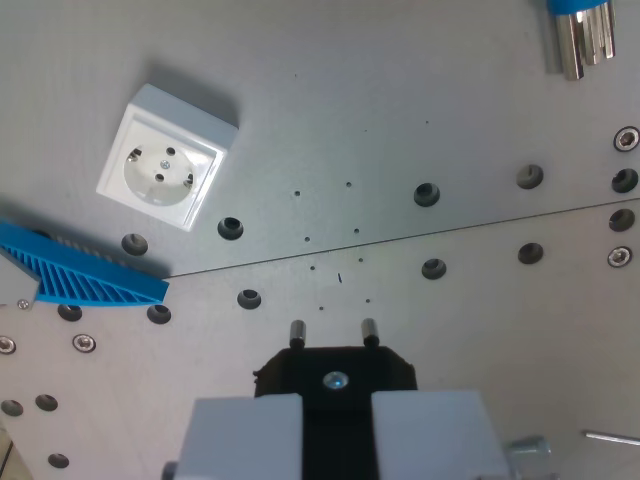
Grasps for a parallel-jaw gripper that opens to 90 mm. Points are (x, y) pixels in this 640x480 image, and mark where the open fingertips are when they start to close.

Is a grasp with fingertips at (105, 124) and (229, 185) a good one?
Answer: Yes

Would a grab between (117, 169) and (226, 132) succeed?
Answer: No

